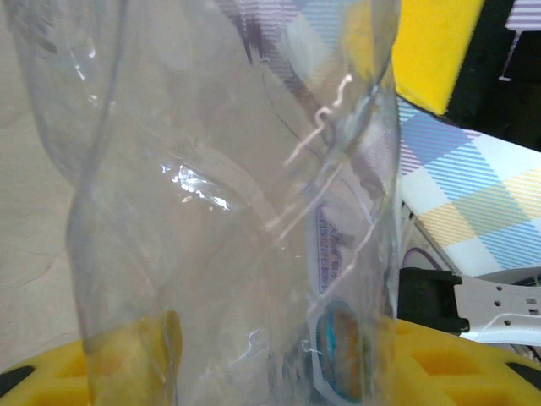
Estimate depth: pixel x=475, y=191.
Roughly 58.4 cm.
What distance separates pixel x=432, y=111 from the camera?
It's roughly 14.8 cm from the lens.
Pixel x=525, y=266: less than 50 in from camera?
Yep.
